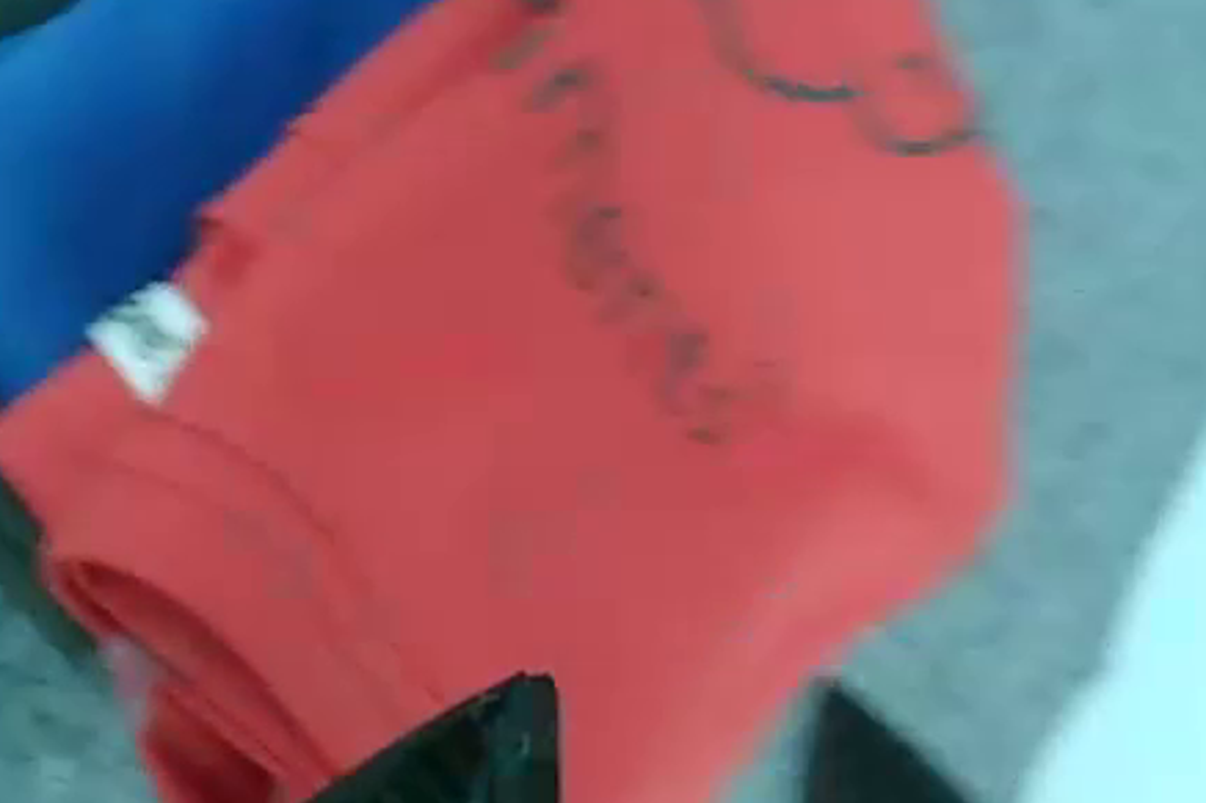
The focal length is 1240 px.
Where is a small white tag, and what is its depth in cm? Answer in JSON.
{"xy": [147, 343], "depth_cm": 14.6}
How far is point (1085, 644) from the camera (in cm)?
44.3
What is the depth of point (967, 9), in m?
0.311
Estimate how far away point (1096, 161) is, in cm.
36.4
